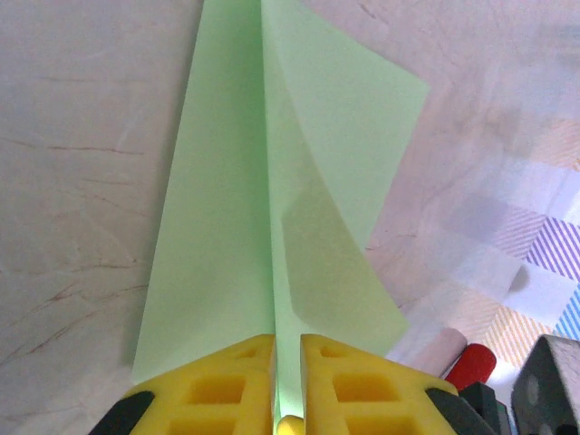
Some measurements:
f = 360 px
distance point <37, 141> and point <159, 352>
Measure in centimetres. 6.4 cm
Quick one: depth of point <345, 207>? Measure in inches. 5.4 in
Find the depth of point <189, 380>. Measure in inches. 2.7 in
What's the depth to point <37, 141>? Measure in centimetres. 6.1 cm
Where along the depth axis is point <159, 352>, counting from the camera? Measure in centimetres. 9.9 cm
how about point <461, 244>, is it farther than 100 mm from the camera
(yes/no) yes
